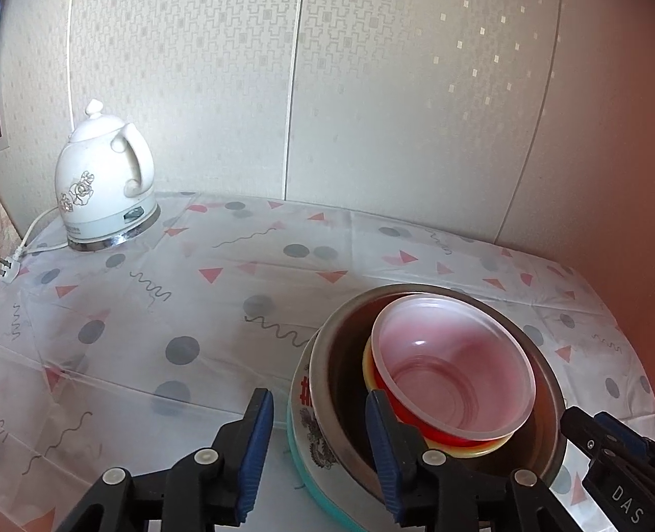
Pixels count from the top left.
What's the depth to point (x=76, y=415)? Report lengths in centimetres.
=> 16.4 cm
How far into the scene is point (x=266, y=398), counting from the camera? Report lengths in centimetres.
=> 10.1 cm
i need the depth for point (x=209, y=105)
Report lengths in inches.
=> 16.0 in
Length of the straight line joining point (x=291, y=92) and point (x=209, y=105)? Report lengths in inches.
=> 4.8 in
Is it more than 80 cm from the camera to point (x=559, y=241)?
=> no
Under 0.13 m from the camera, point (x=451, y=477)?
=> yes
